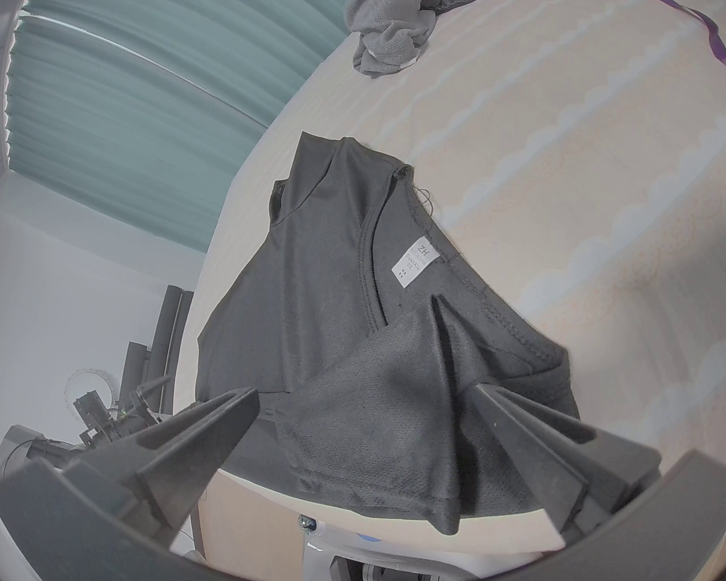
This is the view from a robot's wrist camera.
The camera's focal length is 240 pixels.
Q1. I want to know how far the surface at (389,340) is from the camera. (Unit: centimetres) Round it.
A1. 13cm

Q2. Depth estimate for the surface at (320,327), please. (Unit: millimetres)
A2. 203mm

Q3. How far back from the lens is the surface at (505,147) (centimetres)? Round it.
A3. 13cm

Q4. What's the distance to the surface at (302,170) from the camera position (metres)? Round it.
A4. 0.32m

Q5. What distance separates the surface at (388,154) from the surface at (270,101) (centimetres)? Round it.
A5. 157cm

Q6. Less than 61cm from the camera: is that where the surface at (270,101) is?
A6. No

